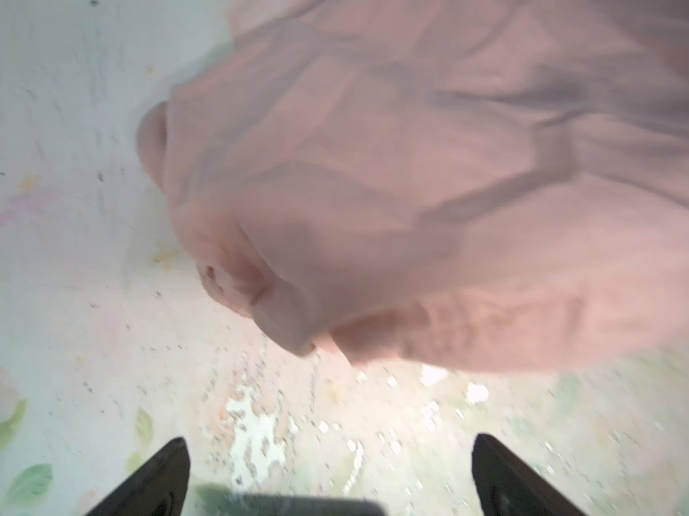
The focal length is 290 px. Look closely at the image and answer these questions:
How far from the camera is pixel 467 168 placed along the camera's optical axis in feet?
0.65

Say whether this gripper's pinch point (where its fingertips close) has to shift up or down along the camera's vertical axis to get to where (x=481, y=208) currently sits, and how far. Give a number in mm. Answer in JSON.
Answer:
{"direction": "up", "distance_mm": 86}

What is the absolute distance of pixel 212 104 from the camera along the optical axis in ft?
0.71

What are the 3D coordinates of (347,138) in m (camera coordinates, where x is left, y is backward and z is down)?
(-0.001, -0.206, -0.076)

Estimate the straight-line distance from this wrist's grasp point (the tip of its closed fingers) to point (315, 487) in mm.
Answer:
169

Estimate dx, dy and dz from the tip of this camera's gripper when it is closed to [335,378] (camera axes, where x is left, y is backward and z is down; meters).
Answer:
(0.002, -0.129, 0.031)

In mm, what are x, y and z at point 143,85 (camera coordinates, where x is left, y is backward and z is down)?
(161, -232, -128)

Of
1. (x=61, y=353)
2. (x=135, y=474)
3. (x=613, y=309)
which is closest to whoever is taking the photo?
(x=135, y=474)

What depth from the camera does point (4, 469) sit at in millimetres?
222

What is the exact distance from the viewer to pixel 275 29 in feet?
0.74

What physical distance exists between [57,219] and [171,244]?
100 mm

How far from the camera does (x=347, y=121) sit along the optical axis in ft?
0.68

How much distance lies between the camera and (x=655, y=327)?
0.20 metres

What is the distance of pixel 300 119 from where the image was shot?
0.681ft

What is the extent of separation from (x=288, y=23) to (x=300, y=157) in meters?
0.10

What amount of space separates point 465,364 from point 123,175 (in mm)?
294

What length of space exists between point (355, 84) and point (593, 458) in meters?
0.30

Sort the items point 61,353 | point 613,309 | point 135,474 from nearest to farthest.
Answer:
point 135,474 → point 613,309 → point 61,353

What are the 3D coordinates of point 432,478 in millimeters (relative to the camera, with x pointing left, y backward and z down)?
(-67, -214, 158)

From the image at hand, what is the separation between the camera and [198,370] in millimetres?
222

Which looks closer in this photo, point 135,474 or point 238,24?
point 135,474

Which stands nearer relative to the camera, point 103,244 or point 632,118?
point 632,118

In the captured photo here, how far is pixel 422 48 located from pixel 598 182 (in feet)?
0.46

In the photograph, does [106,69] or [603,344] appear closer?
[603,344]

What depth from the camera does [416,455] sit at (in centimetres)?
21.5

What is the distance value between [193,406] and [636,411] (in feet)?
1.09

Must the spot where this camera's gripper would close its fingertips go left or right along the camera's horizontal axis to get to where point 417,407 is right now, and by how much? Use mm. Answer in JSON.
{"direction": "right", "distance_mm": 60}
